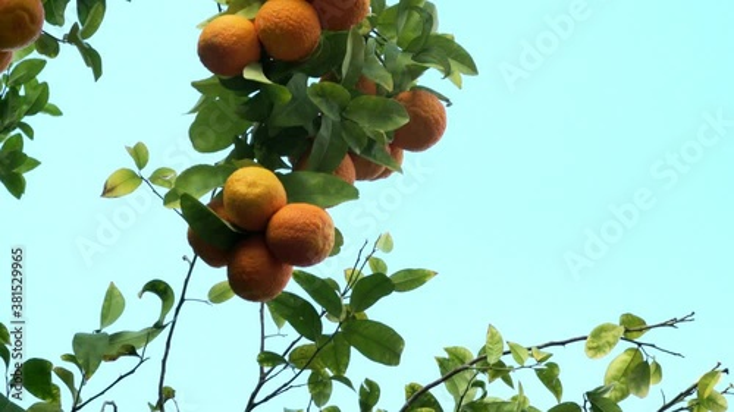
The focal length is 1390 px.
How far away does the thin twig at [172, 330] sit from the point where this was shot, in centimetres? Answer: 160 centimetres
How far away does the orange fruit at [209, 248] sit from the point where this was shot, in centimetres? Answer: 137 centimetres
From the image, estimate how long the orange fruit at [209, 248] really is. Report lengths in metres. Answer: 0.06 metres
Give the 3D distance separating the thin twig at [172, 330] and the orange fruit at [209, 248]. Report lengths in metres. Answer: 0.26 metres
